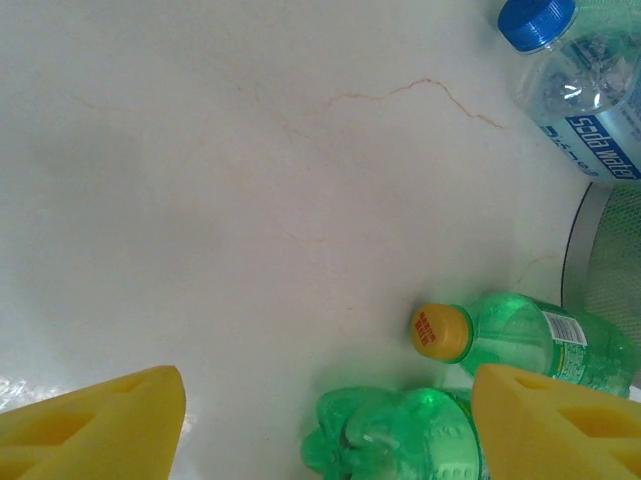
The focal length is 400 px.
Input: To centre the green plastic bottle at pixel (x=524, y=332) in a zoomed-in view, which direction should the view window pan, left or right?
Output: right
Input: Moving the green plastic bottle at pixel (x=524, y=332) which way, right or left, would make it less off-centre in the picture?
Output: left
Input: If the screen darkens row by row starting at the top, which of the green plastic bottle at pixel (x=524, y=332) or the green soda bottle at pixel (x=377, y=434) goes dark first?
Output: the green plastic bottle
